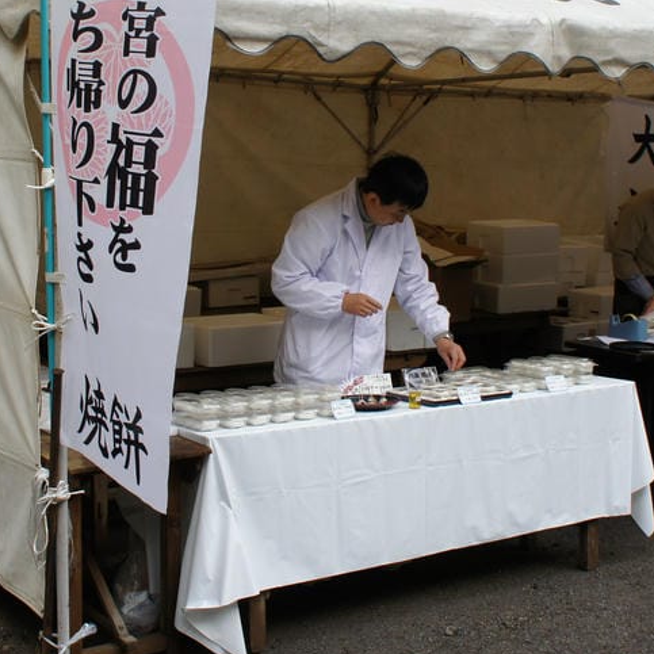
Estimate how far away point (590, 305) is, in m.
7.08
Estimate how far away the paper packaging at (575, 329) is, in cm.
695.8
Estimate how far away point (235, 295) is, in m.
5.88
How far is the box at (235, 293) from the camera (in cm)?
595.1
